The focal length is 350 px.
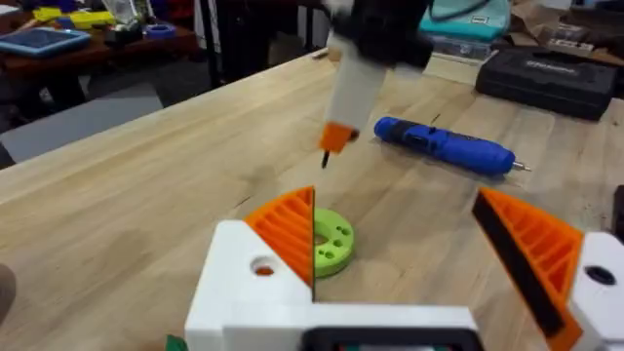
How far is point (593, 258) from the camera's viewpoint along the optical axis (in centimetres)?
11.1

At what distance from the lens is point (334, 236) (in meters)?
0.374

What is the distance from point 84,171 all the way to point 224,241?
1.584ft

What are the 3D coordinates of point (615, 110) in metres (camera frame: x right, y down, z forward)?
(0.592, -0.132, 0.686)

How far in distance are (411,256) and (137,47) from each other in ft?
4.739

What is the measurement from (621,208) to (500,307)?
0.721 ft

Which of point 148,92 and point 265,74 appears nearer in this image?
point 265,74

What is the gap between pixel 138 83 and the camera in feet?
5.315

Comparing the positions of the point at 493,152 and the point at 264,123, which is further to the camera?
the point at 264,123

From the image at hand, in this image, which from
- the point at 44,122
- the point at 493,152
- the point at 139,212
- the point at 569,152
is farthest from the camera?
the point at 44,122

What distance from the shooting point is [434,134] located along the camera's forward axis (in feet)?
1.746

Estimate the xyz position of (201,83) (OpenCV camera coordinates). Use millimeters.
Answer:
(-867, -769, 2854)

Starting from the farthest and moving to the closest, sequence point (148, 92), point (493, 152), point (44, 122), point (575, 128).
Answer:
1. point (148, 92)
2. point (44, 122)
3. point (575, 128)
4. point (493, 152)

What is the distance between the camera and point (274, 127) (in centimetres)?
61.6

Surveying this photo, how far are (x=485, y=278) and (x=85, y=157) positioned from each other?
555mm

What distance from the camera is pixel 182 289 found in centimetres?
34.2

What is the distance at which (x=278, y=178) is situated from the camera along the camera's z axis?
0.492m

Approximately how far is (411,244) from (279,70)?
1.947 feet

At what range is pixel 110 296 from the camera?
33.5 cm

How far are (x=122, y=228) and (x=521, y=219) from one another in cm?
40.3

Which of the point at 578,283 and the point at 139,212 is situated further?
the point at 139,212

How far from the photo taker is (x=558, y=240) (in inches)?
4.91

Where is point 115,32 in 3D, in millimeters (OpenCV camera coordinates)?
(-747, -565, 1369)
